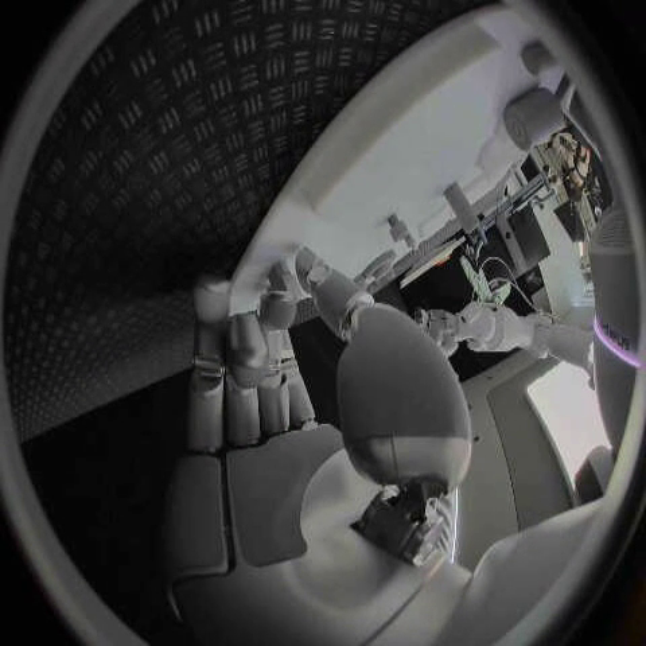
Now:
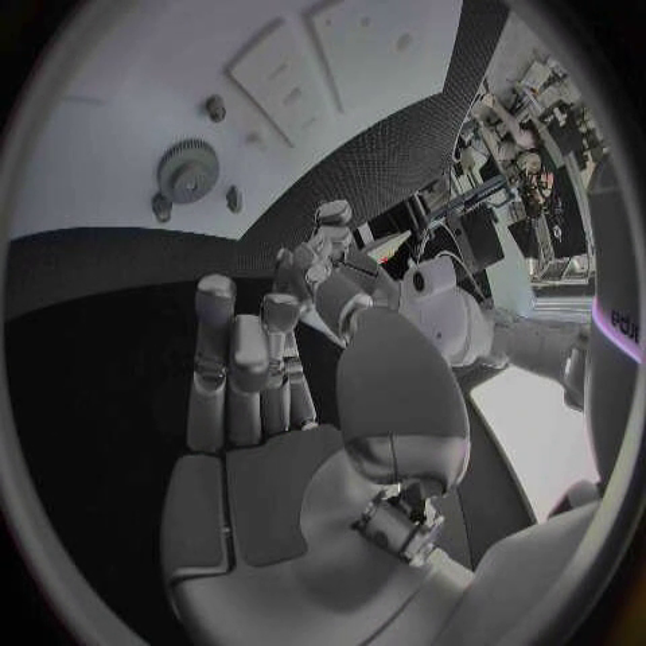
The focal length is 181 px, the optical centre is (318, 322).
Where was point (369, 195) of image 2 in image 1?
[443, 235]
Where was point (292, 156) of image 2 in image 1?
[418, 240]
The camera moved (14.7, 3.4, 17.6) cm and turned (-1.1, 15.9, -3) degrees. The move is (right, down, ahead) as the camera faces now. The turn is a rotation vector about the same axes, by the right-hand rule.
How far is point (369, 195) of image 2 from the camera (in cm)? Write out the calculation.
Same point in image 1: (443, 235)
Lens distortion: too large to triangulate
Depth ≈ 40.2 cm
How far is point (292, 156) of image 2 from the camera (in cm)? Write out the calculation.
Same point in image 1: (418, 240)
Lens distortion: too large to triangulate
Depth ≈ 19.0 cm
